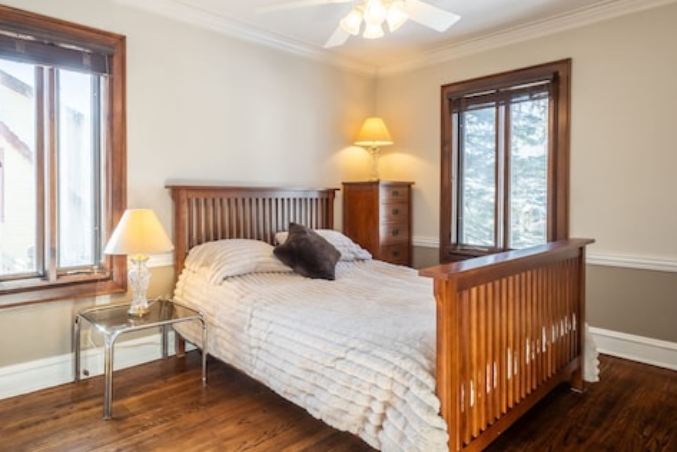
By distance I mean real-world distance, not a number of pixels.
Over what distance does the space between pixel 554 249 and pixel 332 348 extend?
131 cm

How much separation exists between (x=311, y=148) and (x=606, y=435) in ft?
10.00

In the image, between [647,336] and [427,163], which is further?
[427,163]

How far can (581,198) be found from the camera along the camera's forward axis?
3.68 m

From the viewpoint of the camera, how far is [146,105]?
3.05 meters

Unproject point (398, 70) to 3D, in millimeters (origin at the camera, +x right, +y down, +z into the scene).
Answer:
(616, -1625, 4725)

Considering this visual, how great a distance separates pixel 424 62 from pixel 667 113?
2040mm

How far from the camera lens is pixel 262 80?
12.5ft

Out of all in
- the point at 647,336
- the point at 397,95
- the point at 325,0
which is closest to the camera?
the point at 325,0

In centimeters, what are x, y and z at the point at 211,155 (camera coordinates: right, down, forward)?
(-101, -56, 347)

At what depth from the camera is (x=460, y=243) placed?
4.42m

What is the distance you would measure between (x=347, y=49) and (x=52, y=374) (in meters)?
3.56

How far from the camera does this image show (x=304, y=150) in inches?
166

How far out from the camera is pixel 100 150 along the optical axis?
2907mm

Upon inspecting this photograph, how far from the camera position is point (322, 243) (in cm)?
335

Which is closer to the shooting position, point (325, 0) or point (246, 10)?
point (325, 0)

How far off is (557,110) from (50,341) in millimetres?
4039

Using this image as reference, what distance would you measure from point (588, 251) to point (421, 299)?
182 cm

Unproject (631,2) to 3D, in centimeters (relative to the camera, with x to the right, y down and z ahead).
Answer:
(208, -160, 334)

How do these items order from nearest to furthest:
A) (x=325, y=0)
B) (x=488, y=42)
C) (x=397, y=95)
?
1. (x=325, y=0)
2. (x=488, y=42)
3. (x=397, y=95)

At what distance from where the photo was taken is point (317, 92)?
4.30 meters

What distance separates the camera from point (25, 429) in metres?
2.20

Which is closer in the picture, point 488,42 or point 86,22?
point 86,22
